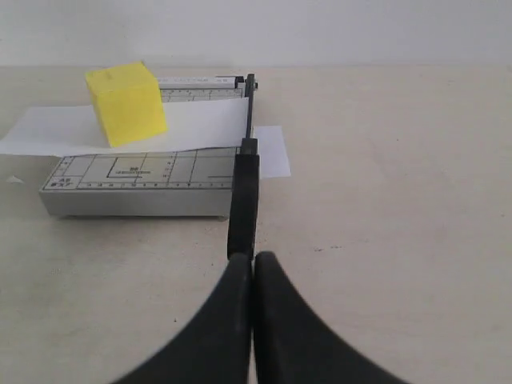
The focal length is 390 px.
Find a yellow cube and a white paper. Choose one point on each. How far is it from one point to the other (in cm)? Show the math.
Yellow cube: at (125, 91), depth ≈ 38.1 cm
White paper: at (274, 164), depth ≈ 43.9 cm
Offset across the image ≈ 16.2 cm
Depth offset = 43.9 − 38.1 = 5.8 cm
Distance = √(offset across the image² + depth offset²) = √(16.2² + 5.8²) = 17.2 cm
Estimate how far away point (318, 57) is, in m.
0.64
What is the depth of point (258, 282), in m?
0.10
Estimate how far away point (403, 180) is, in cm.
41.1
